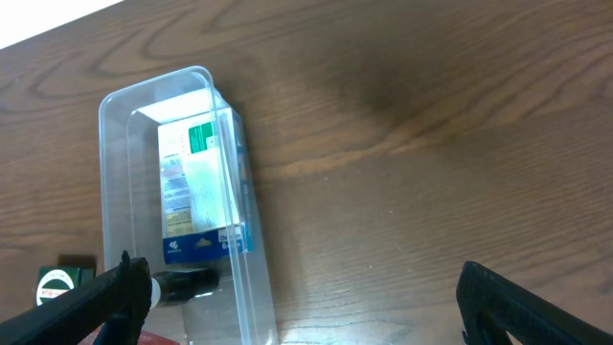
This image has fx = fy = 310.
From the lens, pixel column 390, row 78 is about 36.7 centimeters away.
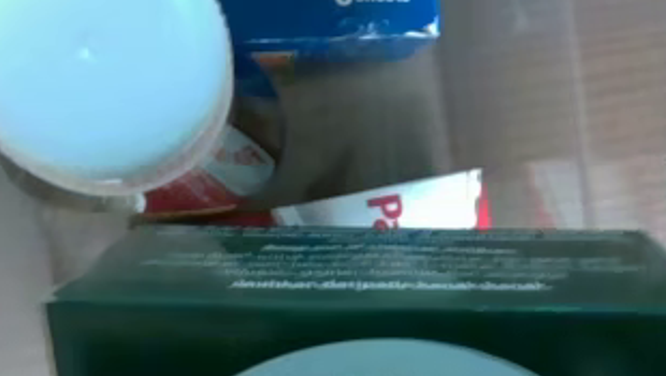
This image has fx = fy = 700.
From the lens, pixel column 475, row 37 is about 20.9 centimeters away.
